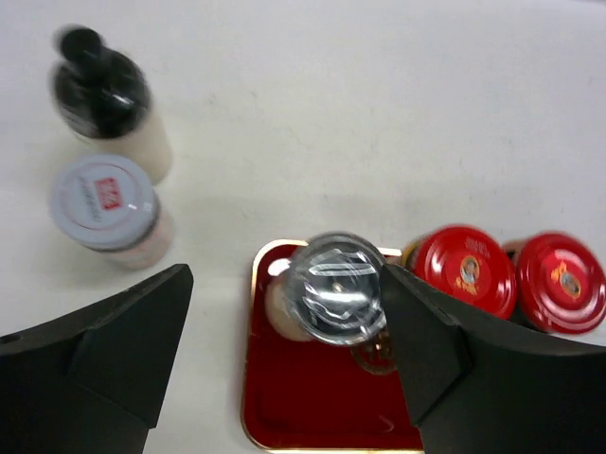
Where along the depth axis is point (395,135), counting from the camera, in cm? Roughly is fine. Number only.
40
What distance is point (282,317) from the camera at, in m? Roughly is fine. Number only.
0.27
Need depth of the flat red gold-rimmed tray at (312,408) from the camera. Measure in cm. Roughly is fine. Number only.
31
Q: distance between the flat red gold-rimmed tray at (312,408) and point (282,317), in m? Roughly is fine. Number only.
0.10
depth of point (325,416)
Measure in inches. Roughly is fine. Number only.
12
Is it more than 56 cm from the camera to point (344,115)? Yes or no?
no
